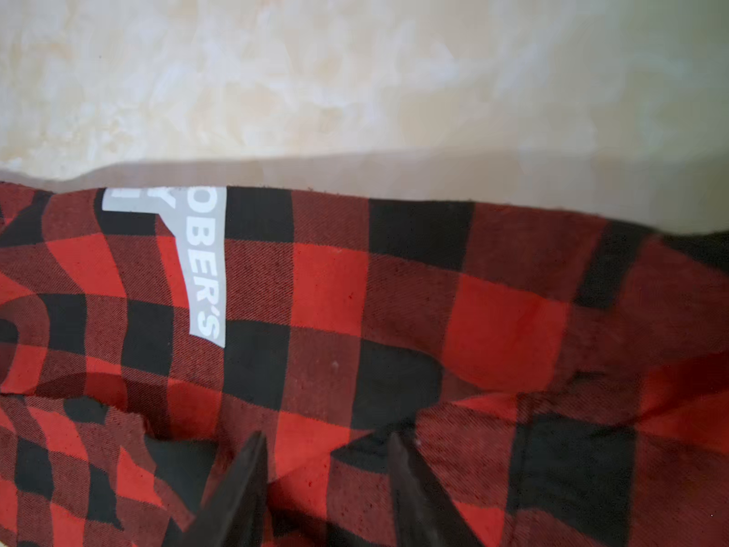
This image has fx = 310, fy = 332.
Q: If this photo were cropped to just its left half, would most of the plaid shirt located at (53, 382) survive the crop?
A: yes
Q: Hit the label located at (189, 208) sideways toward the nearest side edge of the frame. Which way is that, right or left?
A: left
